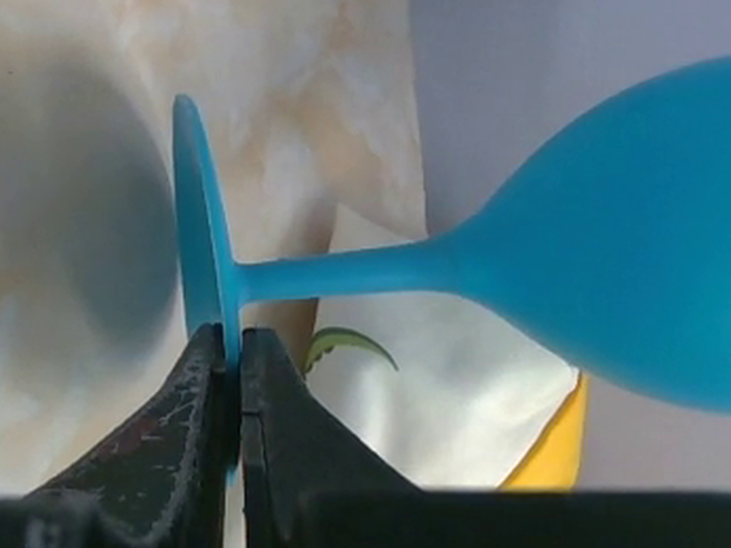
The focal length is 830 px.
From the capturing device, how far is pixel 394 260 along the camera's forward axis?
0.532 ft

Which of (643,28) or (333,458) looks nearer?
(333,458)

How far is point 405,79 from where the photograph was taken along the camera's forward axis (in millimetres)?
280

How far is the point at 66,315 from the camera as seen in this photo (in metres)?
0.167

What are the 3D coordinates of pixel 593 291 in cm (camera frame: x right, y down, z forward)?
(4.0, 0.3, 15.4)

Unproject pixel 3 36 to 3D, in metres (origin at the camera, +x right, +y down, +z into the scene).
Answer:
(-0.067, -0.044, 0.143)

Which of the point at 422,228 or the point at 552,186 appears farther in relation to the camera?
the point at 422,228

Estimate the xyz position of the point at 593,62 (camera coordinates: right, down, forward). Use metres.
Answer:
(0.084, -0.080, 0.317)

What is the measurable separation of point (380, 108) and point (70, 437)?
14.6 cm

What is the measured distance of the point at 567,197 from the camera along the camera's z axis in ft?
0.502

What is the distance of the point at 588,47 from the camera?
31.4cm

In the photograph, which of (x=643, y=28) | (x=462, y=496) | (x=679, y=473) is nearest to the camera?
(x=462, y=496)

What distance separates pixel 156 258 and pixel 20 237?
0.130 ft

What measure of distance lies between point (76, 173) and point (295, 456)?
0.332 ft

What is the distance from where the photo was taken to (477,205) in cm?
36.2

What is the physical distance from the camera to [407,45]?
0.912 ft

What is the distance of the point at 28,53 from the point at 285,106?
85 millimetres

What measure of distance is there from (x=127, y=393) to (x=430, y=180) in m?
0.166

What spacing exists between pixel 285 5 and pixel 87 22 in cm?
6.9

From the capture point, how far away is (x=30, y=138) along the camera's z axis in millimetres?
152

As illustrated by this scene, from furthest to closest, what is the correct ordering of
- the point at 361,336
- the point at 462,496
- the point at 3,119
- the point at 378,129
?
the point at 378,129 → the point at 361,336 → the point at 3,119 → the point at 462,496

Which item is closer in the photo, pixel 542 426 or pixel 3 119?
pixel 3 119

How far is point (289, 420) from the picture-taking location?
0.316 ft
